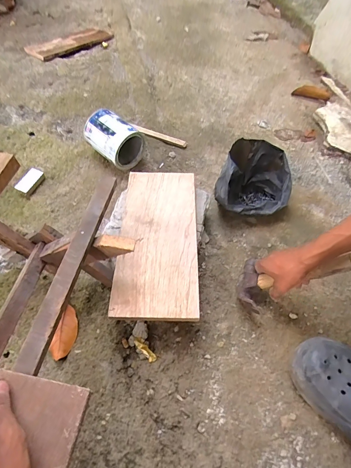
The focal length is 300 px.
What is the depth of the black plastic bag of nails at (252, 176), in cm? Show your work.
Edge pixels: (215, 183), (291, 183)
True size ≈ 18.6 cm
Size in pixels = 291 − 215 = 76 px
Depth = focal length × true size / size in pixels = 300 × 18.6 / 76 = 73.4 cm
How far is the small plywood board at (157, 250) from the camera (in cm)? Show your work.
Edge pixels: (156, 173), (153, 320)
True size ≈ 29.1 cm
Size in pixels = √((156 − 153)² + (320 − 173)²) = 147 px
Depth = focal length × true size / size in pixels = 300 × 29.1 / 147 = 59.4 cm
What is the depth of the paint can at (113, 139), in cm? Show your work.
Edge pixels: (88, 117), (141, 160)
True size ≈ 17.9 cm
Size in pixels = √((141 − 88)² + (160 − 117)²) = 68 px
Depth = focal length × true size / size in pixels = 300 × 17.9 / 68 = 79.0 cm
